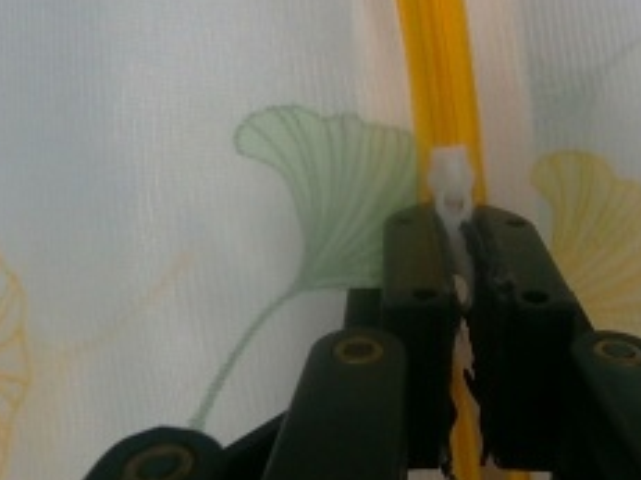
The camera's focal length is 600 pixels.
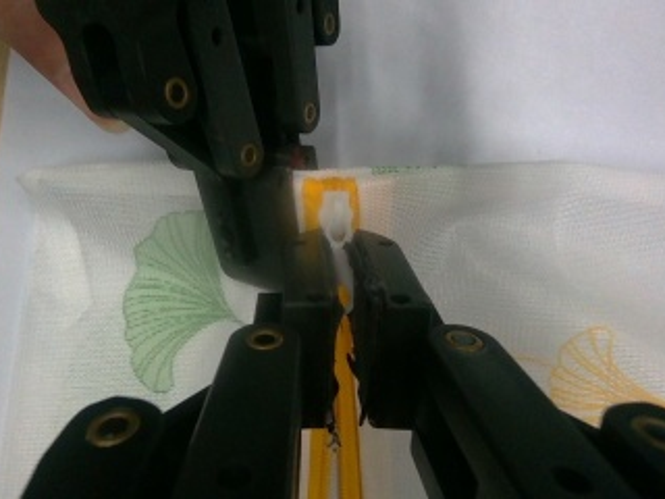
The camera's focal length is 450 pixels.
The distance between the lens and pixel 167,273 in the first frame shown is 0.128 m.
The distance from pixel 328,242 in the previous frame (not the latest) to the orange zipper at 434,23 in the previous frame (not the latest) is 0.046 m.
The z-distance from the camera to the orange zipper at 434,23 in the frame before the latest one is 0.111 m.
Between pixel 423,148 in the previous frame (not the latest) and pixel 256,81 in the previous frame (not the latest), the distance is 0.038 m.
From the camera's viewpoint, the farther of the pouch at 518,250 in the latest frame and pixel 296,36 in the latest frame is the pouch at 518,250 in the latest frame.
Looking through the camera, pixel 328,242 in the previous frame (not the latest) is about 0.111 m away.
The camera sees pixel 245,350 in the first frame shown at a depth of 0.125 m.
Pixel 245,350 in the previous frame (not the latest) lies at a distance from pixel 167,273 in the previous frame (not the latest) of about 0.023 m.
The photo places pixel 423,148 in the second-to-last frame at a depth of 0.105 m.
